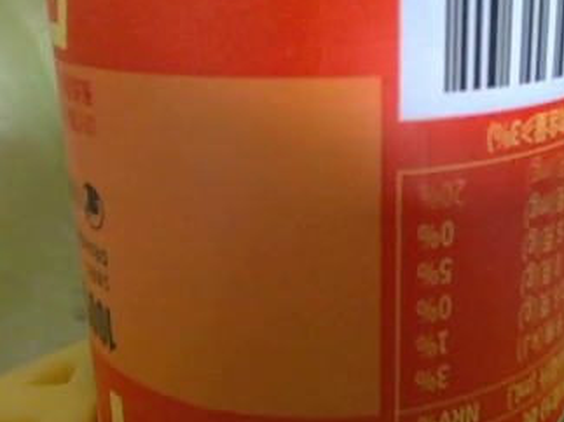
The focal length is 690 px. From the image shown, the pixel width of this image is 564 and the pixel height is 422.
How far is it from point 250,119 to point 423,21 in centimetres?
1.5

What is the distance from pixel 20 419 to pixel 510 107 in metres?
0.059

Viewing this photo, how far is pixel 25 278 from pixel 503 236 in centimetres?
29.7

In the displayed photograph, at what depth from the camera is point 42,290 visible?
334 mm

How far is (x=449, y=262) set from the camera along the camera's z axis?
2.19 inches

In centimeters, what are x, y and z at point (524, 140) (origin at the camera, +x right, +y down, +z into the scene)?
(2.0, -0.6, 5.6)

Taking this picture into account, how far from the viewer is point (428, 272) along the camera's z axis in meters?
0.055

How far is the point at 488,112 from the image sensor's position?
0.175ft

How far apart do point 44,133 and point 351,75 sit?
0.741 ft

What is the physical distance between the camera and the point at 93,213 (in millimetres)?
64

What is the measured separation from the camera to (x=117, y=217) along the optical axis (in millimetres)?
61

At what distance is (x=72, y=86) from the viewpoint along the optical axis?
6.1 centimetres

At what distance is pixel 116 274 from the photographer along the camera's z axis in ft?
0.210

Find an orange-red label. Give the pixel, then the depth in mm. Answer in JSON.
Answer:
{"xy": [313, 150], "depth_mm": 52}

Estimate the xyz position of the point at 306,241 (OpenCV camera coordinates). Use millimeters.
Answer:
(2, 2, 54)
